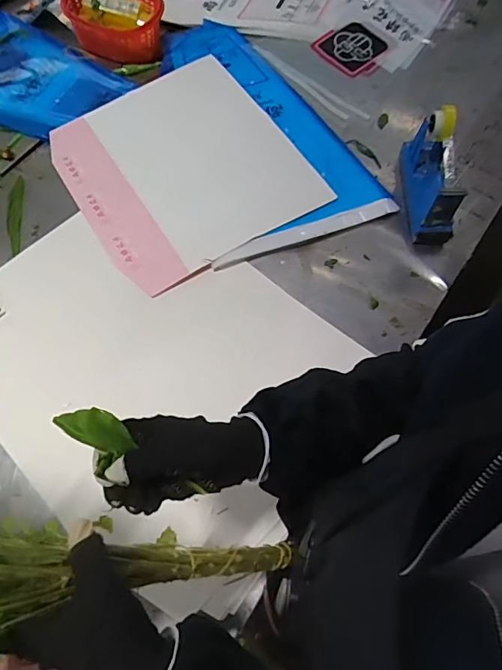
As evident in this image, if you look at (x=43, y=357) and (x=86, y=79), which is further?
(x=86, y=79)

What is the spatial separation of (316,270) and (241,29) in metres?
0.650

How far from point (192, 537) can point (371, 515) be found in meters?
0.339

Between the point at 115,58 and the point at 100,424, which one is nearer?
the point at 100,424

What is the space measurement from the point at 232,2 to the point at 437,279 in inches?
33.87

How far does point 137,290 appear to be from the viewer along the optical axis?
755 millimetres

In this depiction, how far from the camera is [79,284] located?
759 millimetres

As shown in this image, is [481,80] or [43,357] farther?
[481,80]

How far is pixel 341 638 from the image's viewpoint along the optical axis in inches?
13.43

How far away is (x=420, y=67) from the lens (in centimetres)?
102.2

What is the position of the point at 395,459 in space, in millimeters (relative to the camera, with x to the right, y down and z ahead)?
(110, 95, 348)

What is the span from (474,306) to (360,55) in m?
1.300

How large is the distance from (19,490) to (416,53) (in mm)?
1175

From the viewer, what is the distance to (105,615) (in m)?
0.331

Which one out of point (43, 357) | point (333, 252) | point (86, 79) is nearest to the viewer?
point (43, 357)

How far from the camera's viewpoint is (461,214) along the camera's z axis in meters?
0.860

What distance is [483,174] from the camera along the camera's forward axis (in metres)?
0.908

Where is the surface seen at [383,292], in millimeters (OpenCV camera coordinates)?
(227, -73, 784)

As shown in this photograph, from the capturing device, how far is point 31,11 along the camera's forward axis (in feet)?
3.475

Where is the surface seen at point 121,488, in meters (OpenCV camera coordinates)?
(-0.102, 0.121, 0.360)

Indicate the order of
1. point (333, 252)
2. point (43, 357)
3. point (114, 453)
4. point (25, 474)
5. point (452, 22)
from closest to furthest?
point (114, 453), point (25, 474), point (43, 357), point (333, 252), point (452, 22)

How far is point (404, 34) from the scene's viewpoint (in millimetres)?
1065

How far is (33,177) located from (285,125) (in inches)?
19.55
